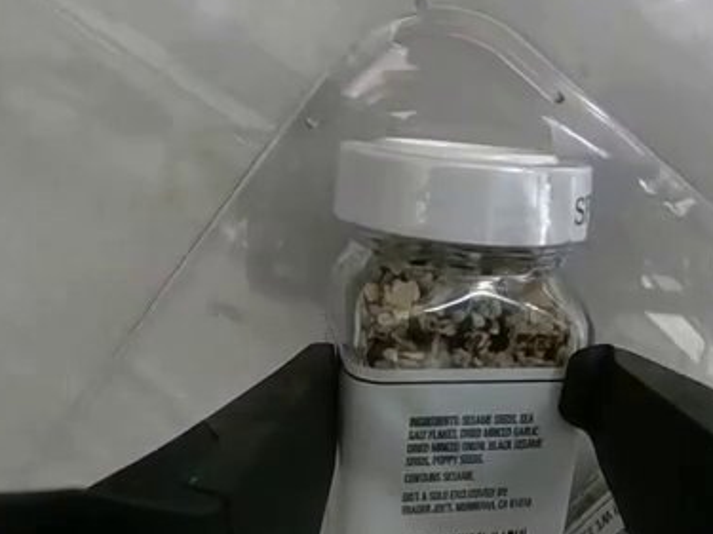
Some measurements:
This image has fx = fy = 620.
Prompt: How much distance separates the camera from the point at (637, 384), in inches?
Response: around 3.3 inches

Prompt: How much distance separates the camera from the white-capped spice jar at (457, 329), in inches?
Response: around 4.0 inches

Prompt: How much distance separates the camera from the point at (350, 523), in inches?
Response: around 4.0 inches

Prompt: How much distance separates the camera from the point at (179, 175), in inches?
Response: around 5.5 inches

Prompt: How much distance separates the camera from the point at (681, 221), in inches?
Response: around 5.1 inches

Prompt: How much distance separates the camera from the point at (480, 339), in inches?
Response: around 4.0 inches

